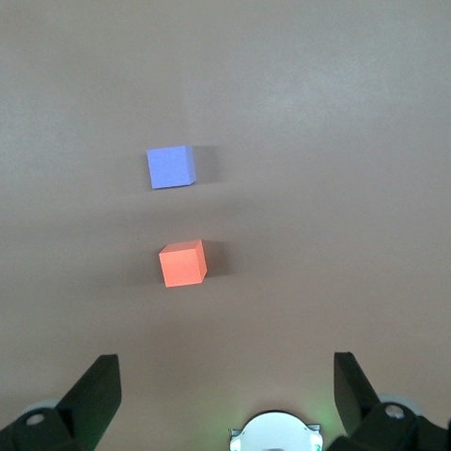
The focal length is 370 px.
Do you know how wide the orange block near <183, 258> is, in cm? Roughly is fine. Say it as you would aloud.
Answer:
Seven centimetres
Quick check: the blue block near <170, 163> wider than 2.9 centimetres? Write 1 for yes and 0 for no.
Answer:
1
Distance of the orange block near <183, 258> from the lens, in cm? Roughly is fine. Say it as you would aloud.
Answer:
Sixty centimetres
